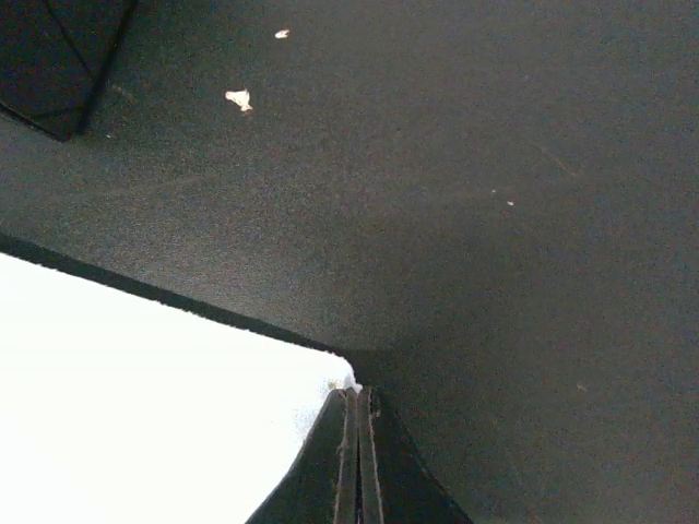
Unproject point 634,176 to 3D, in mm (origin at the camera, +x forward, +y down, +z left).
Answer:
(95, -20, -65)

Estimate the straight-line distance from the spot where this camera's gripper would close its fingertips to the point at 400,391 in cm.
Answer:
1.1

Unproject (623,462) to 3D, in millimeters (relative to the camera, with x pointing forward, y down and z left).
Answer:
(96, 45, -63)

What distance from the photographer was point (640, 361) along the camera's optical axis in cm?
9.6

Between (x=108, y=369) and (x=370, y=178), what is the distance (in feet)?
0.242

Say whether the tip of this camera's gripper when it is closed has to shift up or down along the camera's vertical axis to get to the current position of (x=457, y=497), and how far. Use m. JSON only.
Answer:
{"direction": "down", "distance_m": 0.021}

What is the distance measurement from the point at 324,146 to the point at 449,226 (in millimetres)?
34

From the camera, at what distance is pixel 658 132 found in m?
0.095

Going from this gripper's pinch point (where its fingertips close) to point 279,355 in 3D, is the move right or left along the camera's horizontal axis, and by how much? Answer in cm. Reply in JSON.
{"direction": "left", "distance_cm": 1.8}

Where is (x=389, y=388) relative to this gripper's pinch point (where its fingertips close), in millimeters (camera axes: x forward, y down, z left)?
(4, -4, -7)

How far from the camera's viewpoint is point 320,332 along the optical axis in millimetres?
100

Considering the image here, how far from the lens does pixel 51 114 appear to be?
8.9 centimetres

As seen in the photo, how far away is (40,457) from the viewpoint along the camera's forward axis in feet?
0.315

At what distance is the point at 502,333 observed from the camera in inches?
3.84

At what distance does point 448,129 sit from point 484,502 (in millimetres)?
87

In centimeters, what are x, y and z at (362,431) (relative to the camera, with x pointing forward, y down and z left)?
(7.3, 2.9, -0.3)

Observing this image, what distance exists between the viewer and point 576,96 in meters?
0.096

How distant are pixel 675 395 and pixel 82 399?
0.134 m

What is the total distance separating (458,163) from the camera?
0.098m

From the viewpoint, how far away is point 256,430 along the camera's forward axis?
97 mm

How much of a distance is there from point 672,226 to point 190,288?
0.111 m

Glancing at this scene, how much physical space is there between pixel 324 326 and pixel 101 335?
0.167 feet
